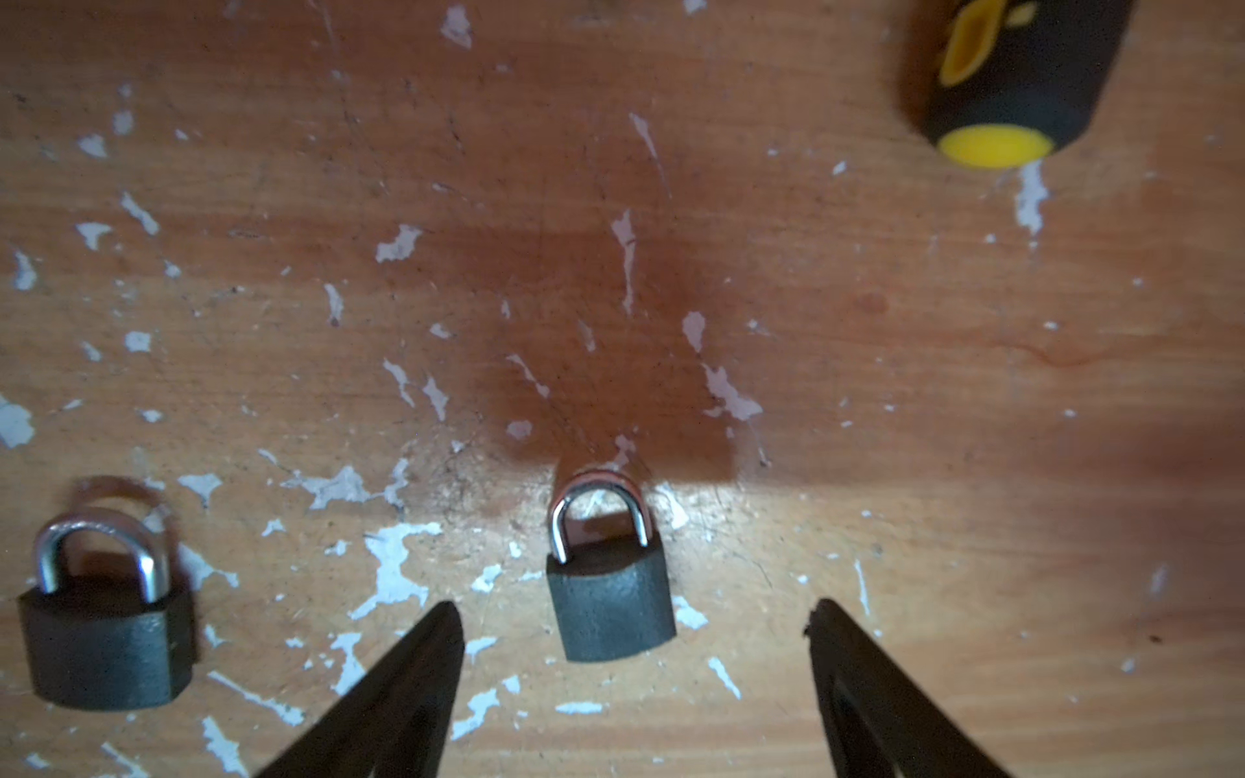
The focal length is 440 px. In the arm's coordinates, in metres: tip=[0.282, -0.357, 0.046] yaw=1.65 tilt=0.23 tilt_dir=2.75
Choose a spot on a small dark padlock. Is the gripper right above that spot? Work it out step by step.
Small dark padlock: at (607, 576)
Going straight down, the gripper lands at: (620, 558)
Offset right in the image ≈ -0.004 m
Offset up in the image ≈ -0.004 m
Image right, in the arm's axes = (cos(yaw), sin(yaw)) = (cos(1.65), sin(1.65)) = (-0.079, 0.997)
Image up, in the arm's axes = (-sin(yaw), cos(yaw)) = (-0.997, -0.079)
Move = offset right × image right + offset up × image up = -0.004 × (-0.079, 0.997) + (-0.004) × (-0.997, -0.079) = (0.004, -0.004) m
New position = tip + move = (0.282, -0.357) + (0.004, -0.004) = (0.286, -0.361) m
Length of the move = √(0.004² + (-0.004)²) = 0.006 m
Lined up (within 0.02 m)? 0.006 < 0.02, so yes
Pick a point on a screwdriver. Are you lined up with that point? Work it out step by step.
Screwdriver: at (1026, 58)
Going straight down, the gripper lands at: (620, 558)
Offset right in the image ≈ 0.073 m
Offset up in the image ≈ 0.105 m
Image right, in the arm's axes = (cos(yaw), sin(yaw)) = (cos(1.65), sin(1.65)) = (-0.079, 0.997)
Image up, in the arm's axes = (-sin(yaw), cos(yaw)) = (-0.997, -0.079)
Move = offset right × image right + offset up × image up = 0.073 × (-0.079, 0.997) + 0.105 × (-0.997, -0.079) = (-0.110, 0.064) m
New position = tip + move = (0.282, -0.357) + (-0.110, 0.064) = (0.172, -0.293) m
Length of the move = √((-0.110)² + 0.064²) = 0.127 m
Lined up (within 0.02 m)? 0.127 ≥ 0.02, so no
